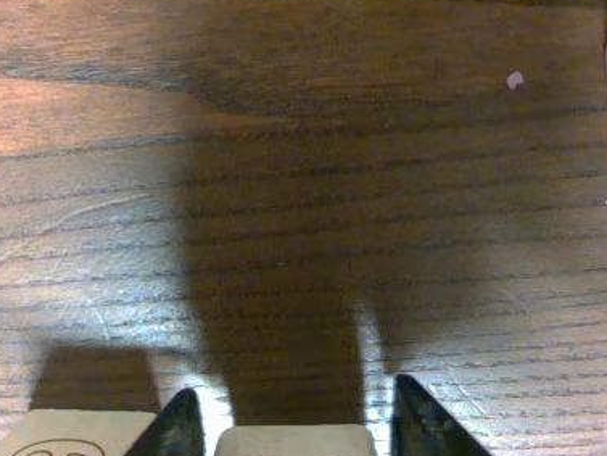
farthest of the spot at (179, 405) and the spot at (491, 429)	spot at (491, 429)
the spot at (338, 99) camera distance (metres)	0.093
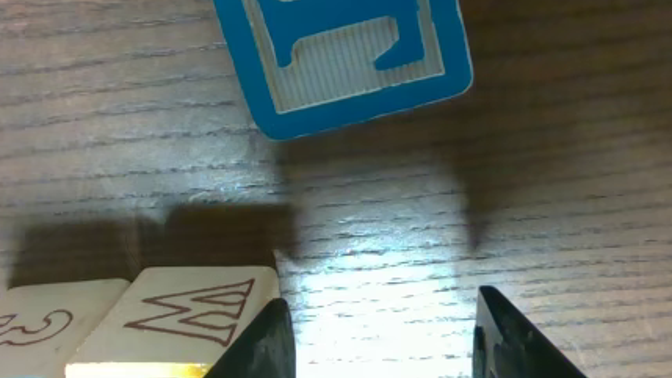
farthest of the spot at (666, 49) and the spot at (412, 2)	spot at (666, 49)
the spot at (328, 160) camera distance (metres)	0.102
